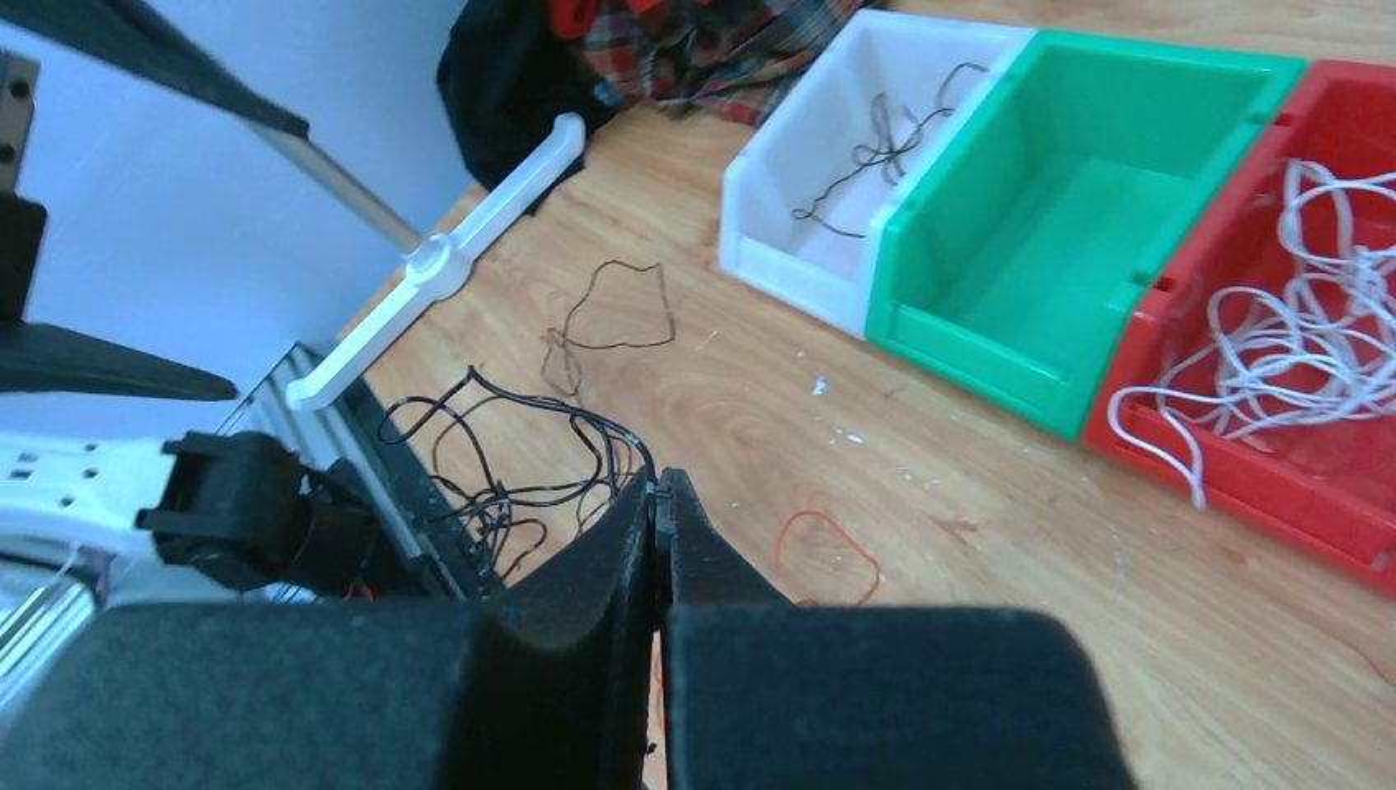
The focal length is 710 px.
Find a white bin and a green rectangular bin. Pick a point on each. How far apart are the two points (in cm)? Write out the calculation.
White bin: at (894, 56), depth ≈ 44.6 cm
Green rectangular bin: at (1039, 226), depth ≈ 40.4 cm
Difference in the image plane ≈ 13.7 cm
Depth difference = 44.6 - 40.4 = 4.2 cm
Total distance = √(difference in the image plane² + depth difference²) = √(13.7² + 4.2²) = 14.3 cm
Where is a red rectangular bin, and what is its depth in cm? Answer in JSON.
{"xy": [1301, 481], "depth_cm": 25.9}
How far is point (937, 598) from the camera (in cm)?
34.1
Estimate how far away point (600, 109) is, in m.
0.657
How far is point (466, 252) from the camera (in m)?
0.650
